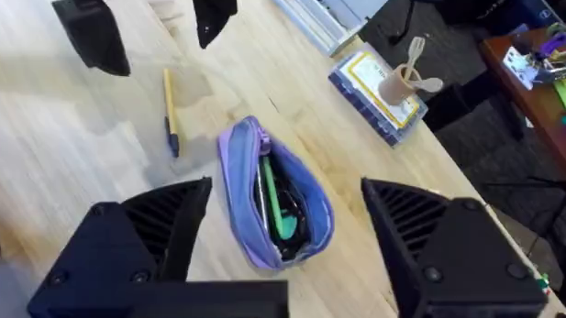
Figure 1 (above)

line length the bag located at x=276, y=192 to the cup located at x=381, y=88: 0.3 m
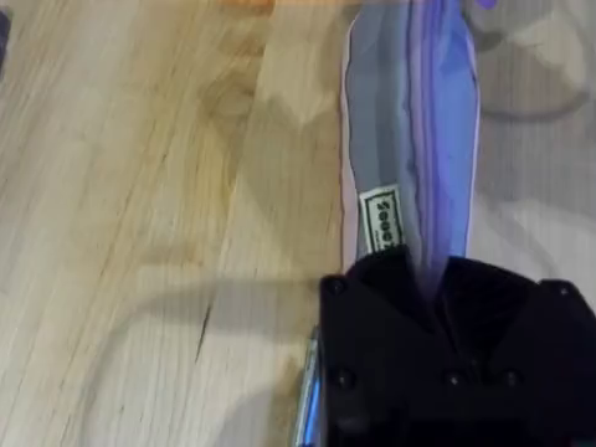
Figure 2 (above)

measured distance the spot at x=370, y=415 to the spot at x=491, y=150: 0.2 m
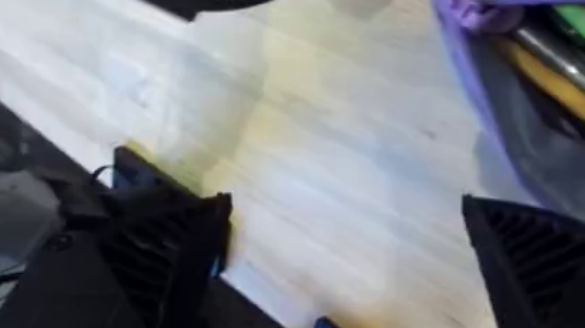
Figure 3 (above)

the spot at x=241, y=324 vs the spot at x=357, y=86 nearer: The spot at x=357, y=86
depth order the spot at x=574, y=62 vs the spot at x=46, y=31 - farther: The spot at x=46, y=31
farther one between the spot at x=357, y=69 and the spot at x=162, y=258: The spot at x=357, y=69
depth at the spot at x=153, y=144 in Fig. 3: 0.6 m
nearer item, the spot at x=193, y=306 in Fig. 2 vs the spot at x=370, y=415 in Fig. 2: The spot at x=370, y=415 in Fig. 2
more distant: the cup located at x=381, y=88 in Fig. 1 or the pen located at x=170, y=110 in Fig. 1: The cup
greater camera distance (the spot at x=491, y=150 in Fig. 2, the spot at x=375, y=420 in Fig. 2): The spot at x=491, y=150 in Fig. 2
